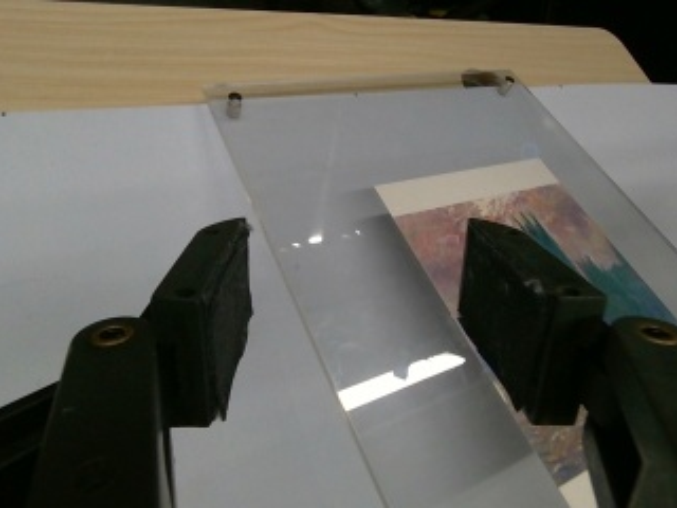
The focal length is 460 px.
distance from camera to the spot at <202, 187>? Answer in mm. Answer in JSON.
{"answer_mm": 239}

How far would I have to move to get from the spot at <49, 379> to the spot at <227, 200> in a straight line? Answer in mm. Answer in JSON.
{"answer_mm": 116}

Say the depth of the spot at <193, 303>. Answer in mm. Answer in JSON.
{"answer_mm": 72}

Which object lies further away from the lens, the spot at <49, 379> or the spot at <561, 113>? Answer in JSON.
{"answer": "spot at <561, 113>"}

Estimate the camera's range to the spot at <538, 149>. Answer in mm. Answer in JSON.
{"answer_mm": 355}

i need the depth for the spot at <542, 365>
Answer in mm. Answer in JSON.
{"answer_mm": 81}

